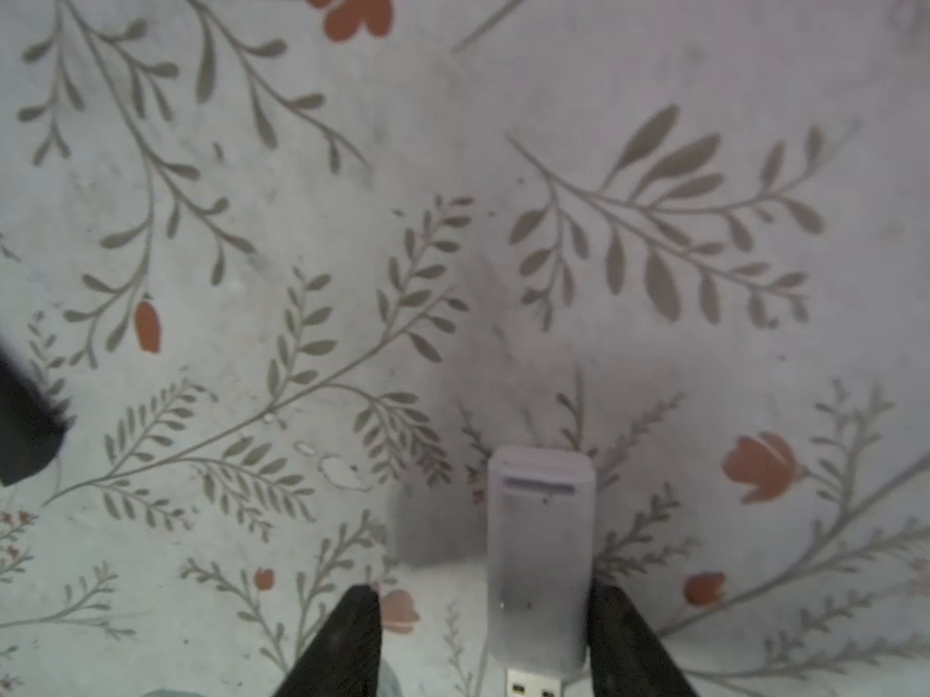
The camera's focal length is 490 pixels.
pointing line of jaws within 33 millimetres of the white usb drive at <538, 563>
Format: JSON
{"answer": true}
